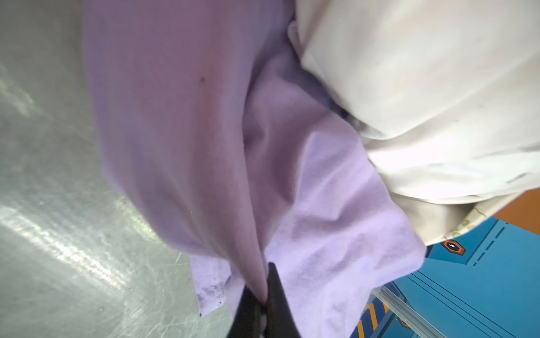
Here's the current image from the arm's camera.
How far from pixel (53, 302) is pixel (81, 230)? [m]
0.043
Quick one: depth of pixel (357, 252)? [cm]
14.7
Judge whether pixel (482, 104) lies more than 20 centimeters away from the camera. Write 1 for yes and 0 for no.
0
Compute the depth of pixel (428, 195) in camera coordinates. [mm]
168
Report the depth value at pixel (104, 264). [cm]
11.1
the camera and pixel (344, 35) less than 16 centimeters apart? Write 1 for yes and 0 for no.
1
